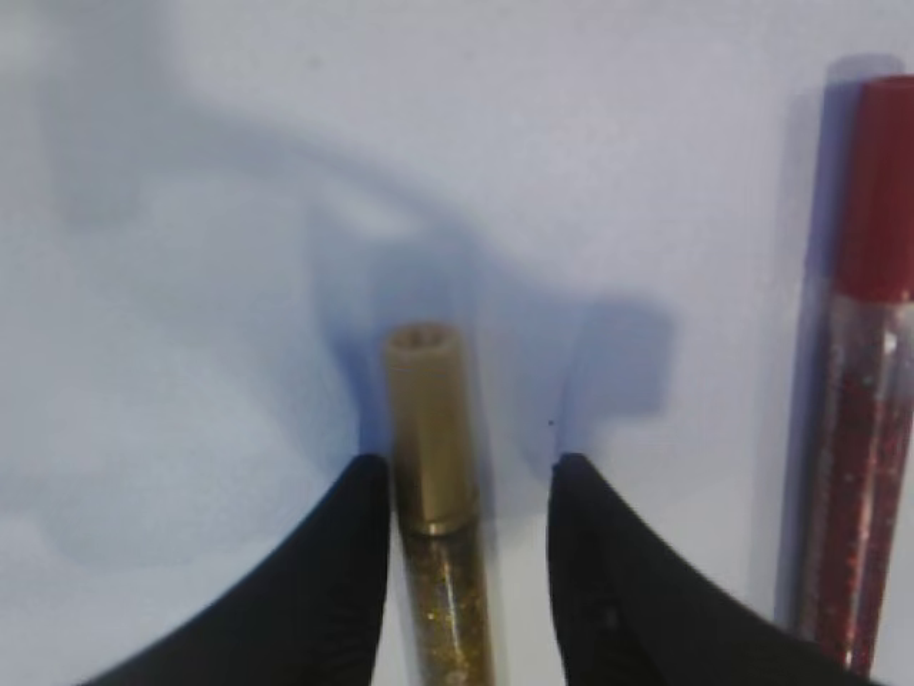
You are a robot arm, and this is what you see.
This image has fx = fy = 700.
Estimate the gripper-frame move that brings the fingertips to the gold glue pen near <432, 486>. 0.3 inches left, 0.3 inches up and 0.2 inches back
